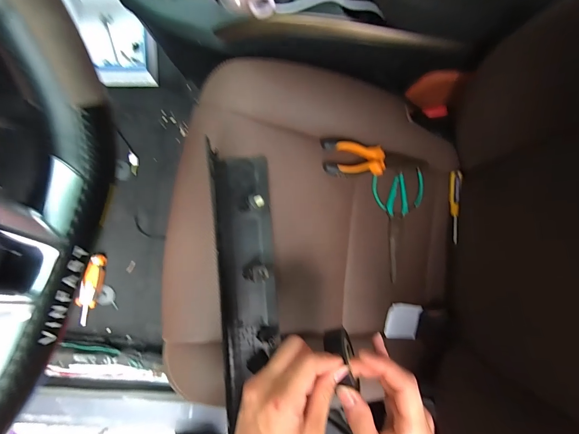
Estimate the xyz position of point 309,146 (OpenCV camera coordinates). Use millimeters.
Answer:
(30, -107, 456)

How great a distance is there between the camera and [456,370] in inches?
17.93

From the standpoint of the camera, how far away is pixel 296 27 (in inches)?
15.82

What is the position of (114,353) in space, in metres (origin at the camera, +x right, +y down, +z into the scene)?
(-0.381, 0.297, 0.655)

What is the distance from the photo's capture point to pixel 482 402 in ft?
1.316

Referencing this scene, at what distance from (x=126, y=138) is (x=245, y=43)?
0.444 meters

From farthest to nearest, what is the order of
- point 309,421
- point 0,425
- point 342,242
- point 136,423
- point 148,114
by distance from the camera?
point 136,423, point 148,114, point 342,242, point 309,421, point 0,425

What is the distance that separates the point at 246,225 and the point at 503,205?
365 millimetres

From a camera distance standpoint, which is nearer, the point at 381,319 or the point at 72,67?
the point at 72,67

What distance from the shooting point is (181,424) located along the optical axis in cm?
77.7

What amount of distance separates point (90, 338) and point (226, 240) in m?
0.536

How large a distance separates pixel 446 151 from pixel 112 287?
30.48 inches

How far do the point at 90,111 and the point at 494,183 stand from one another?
0.496 meters

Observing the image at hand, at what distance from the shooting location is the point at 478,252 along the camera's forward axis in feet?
1.529

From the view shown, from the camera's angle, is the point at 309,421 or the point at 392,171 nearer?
the point at 309,421

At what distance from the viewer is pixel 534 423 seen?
0.329 metres

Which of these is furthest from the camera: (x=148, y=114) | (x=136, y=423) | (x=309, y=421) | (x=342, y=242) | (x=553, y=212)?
(x=136, y=423)

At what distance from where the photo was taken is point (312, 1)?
14.90 inches

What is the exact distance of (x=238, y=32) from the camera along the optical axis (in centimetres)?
41.4

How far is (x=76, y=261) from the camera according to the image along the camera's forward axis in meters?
0.187

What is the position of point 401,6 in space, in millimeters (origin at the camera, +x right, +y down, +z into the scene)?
(153, -288, 411)

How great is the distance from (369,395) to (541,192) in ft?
1.037

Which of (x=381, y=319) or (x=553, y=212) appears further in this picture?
(x=381, y=319)
